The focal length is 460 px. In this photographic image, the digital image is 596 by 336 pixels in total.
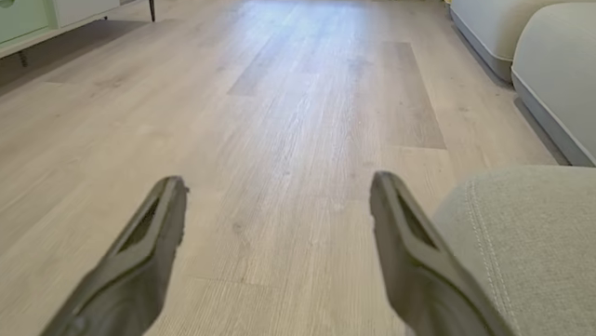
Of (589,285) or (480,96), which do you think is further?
(480,96)

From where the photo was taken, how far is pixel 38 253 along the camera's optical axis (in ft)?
2.857

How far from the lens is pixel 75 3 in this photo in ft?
5.839

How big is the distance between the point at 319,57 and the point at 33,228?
1432 millimetres

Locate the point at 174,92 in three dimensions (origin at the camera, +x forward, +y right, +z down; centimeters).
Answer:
(163.7, -44.5, -26.9)

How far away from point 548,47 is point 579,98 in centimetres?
28.8

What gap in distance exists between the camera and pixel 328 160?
1.223 meters

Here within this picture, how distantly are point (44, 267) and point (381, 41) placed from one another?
1.916 m

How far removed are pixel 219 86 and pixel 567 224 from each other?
1.447 meters

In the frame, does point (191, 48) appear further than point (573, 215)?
Yes

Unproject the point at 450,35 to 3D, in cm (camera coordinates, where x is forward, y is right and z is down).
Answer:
(244.9, 81.2, -70.0)

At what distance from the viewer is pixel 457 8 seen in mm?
2483

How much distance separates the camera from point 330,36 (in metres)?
2.423

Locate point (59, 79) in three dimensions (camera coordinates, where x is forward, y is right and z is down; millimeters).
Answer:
(1708, -916, -334)

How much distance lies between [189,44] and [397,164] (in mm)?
1411

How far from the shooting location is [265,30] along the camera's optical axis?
99.10 inches

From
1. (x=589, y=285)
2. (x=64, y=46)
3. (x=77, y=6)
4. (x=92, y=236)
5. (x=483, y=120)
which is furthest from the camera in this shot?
(x=64, y=46)

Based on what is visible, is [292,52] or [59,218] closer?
[59,218]

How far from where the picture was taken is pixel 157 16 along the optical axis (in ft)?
9.098

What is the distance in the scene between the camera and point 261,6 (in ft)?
10.306

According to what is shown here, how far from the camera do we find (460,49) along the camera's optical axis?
220.9cm

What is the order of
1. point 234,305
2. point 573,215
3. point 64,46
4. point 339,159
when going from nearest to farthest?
point 573,215 < point 234,305 < point 339,159 < point 64,46

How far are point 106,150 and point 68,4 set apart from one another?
872 millimetres
